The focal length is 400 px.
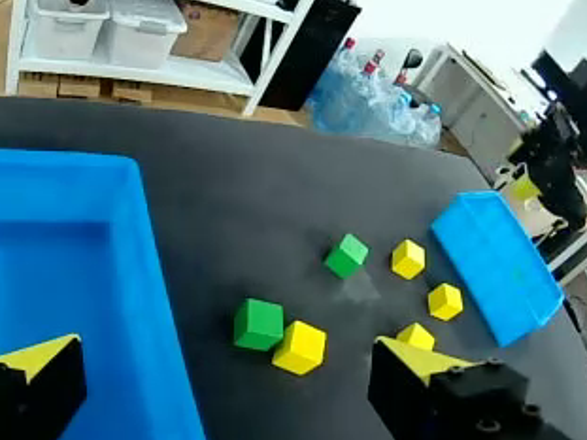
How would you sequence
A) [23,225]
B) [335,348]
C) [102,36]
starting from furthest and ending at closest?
[102,36], [335,348], [23,225]

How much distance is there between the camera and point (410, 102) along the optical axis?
6.483 feet

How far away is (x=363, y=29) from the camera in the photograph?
2320mm

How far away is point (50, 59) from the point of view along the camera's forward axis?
3.929ft

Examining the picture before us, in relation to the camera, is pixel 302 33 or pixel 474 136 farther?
pixel 474 136

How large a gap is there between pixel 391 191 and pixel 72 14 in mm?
1218

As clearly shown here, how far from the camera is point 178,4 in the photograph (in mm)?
1467

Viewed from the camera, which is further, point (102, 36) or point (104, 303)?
point (102, 36)

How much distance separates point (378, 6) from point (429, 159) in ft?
6.271

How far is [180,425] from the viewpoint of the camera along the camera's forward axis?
190 mm

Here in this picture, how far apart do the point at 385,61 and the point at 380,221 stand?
242.0cm

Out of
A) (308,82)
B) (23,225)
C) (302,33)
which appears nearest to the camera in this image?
(23,225)

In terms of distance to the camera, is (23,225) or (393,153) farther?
(393,153)

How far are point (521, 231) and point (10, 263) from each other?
2.311 feet

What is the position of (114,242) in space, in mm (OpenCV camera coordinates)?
(-142, 19, 294)

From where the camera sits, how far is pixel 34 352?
0.262ft

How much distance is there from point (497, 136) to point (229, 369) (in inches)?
120.84

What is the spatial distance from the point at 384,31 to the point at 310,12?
3.275 ft

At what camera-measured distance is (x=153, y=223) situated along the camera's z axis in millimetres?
334

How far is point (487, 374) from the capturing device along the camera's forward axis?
0.249 feet

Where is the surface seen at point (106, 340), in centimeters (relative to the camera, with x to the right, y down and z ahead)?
(-12.8, 8.7, 24.8)

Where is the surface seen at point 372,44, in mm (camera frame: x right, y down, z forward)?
(563, -1150, 2441)

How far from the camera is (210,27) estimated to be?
1.554 meters
